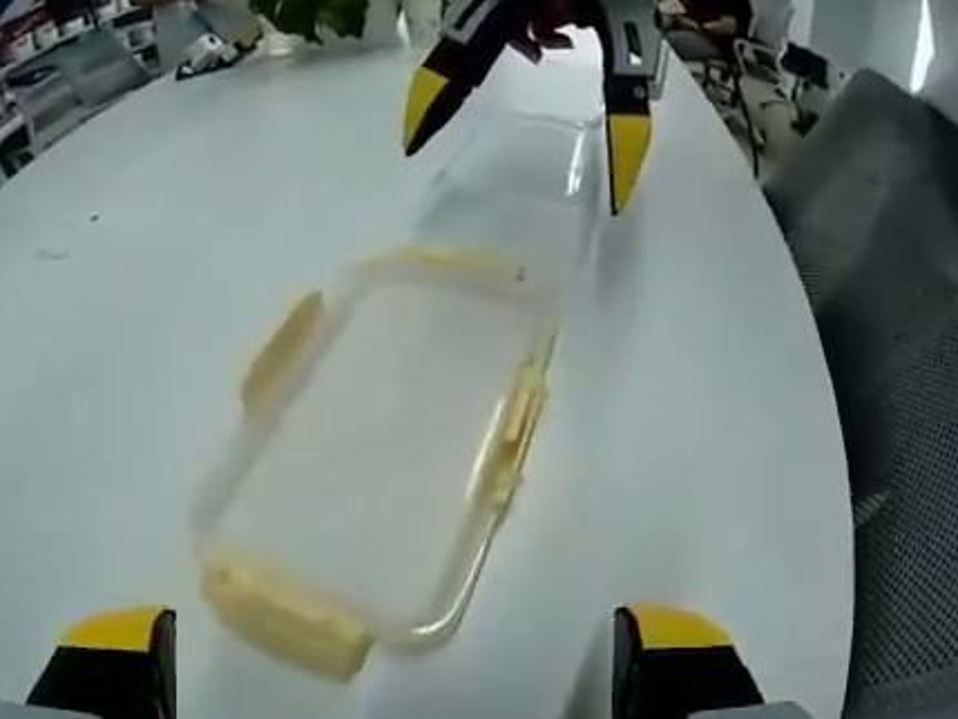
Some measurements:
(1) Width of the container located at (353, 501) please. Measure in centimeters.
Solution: around 10.8 centimeters
